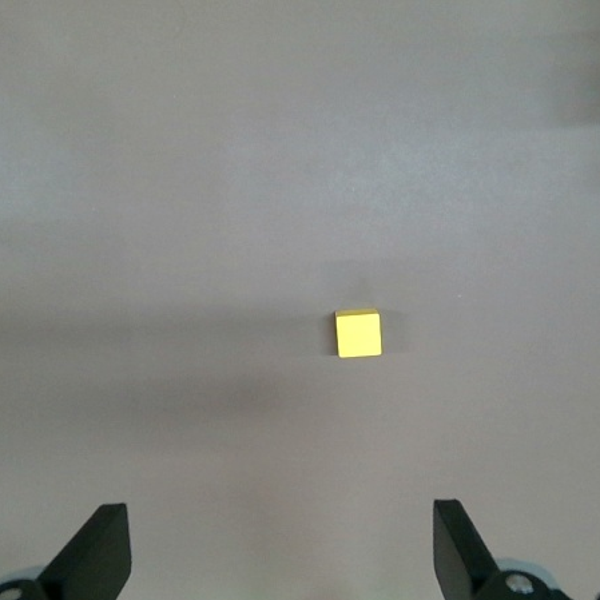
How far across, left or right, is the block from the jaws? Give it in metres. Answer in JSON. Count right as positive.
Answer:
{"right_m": 0.061}
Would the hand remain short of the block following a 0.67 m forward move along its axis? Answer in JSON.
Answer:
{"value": false}
